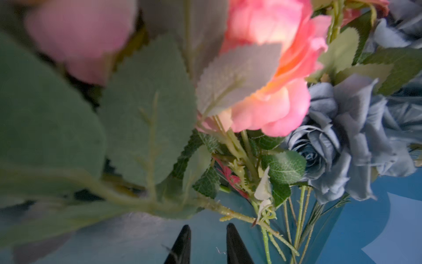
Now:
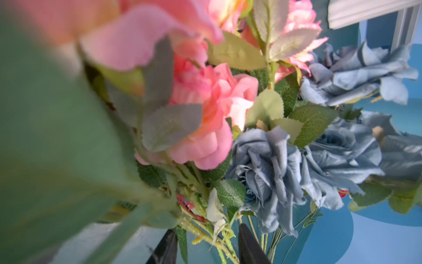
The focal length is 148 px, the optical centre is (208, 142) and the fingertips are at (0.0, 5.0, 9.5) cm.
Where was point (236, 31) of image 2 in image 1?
out of view
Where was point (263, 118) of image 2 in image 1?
[329, 71]
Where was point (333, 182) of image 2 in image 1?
[413, 140]
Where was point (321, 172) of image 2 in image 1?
[399, 130]
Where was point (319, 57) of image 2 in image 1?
out of view
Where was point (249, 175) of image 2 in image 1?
[312, 137]
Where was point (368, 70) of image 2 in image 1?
out of view
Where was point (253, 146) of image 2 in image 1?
[315, 105]
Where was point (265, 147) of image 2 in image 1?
[330, 104]
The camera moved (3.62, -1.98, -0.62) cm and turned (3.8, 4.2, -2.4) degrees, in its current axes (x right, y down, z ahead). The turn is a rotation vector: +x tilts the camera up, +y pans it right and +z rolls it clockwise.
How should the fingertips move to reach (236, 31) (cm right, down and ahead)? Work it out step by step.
In image 1: out of view, so can't triangulate
Depth by eye ≈ 8.9 cm
Right of the camera ≈ 1.7 cm
Down from the camera ≈ -6.2 cm
Offset = (right, down, depth) - fingertips = (1.7, -6.2, 8.9) - (0.0, 5.0, 9.5) = (1.7, -11.2, -0.6) cm
Between the fingers? no
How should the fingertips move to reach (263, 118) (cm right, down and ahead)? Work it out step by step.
In image 1: (329, 71)
Lens distortion: small
Without the rotation = (329, 71) rotated by (-3.8, -4.2, 2.4) degrees = (311, 91)
Disparity in x = 311 - 263 = 48 px
Pixels from centre = 311 - 208 = 103 px
Depth = (focal length × move right - pixels from centre × move ahead) / disparity = (148 × 3.62 - 103 × (-0.62)) / 48 = (535.76 - (-63.86)) / 48 = 599.62 / 48 = 12.5 cm
Right of the camera = (x - centre x) × depth / focal length = (263 - 208) × 12.5 / 148 = 4.6 cm
Down from the camera = (y - centre y) × depth / focal length = (118 - 142) × 12.5 / 148 = -2.0 cm
Offset = (right, down, depth) - fingertips = (4.6, -2.0, 12.5) - (0.0, 5.0, 9.5) = (4.6, -7.0, 3.0) cm
Between the fingers? no
